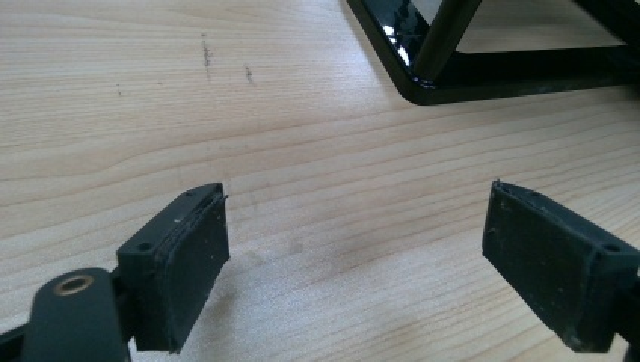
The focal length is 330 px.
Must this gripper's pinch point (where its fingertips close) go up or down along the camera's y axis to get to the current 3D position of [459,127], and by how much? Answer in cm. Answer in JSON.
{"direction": "up", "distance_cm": 3.8}

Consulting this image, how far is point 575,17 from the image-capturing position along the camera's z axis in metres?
0.282

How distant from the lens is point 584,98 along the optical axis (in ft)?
0.727

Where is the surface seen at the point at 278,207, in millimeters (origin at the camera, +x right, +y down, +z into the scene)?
(-18, 11, 143)

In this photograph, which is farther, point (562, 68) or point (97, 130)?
point (562, 68)

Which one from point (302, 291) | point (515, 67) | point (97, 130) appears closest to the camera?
point (302, 291)

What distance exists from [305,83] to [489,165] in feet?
0.363

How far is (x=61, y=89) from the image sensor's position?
0.515ft

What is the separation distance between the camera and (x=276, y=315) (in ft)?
0.395

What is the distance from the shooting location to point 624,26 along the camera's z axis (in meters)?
0.273

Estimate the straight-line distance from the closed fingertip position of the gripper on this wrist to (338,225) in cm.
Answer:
3.2

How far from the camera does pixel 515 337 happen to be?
129 millimetres

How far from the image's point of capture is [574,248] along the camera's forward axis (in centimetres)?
6.6

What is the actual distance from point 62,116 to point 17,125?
17mm

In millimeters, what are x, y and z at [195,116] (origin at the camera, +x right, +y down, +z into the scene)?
(-62, -32, 162)

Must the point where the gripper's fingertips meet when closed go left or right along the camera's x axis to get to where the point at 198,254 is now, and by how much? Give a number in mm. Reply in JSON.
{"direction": "left", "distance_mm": 38}

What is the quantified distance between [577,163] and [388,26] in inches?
5.43

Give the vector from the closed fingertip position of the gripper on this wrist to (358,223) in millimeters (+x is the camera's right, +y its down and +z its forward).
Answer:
(7, 11, 32)

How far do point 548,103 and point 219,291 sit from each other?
227 millimetres

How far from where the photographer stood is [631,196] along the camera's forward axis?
181 mm

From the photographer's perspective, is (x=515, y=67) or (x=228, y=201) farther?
(x=515, y=67)

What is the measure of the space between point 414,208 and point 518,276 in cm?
7.2

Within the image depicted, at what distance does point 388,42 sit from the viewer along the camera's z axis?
200 mm

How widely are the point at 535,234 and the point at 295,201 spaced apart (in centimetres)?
9.3

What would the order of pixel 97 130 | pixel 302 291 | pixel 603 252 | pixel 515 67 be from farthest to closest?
pixel 515 67, pixel 97 130, pixel 302 291, pixel 603 252

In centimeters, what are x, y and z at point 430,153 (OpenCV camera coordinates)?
(5.9, -1.5, 17.4)

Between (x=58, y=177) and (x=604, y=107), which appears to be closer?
(x=58, y=177)
